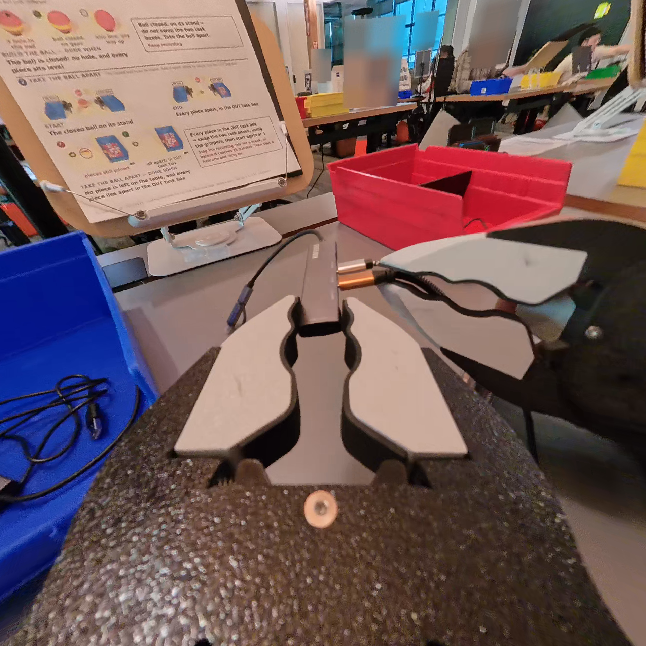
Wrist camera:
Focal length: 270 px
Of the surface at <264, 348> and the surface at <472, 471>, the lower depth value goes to the surface at <472, 471>.
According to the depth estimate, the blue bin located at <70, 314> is 326 millimetres from the camera.
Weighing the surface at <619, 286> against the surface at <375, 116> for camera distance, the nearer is the surface at <619, 286>.
